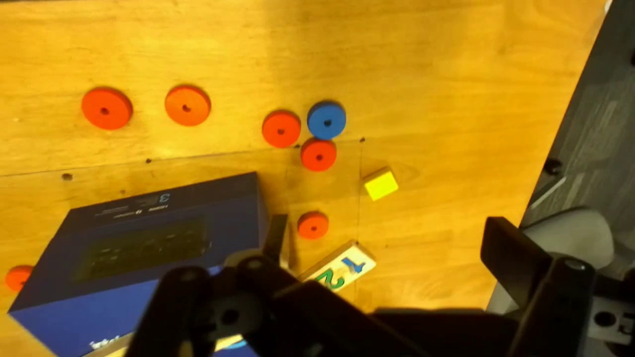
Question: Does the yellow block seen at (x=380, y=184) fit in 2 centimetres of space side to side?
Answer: no

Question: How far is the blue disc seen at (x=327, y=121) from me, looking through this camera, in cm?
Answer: 35.5 centimetres

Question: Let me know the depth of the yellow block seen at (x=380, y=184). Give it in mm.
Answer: 403 millimetres

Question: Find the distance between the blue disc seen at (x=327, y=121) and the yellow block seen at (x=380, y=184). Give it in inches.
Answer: 3.9 inches

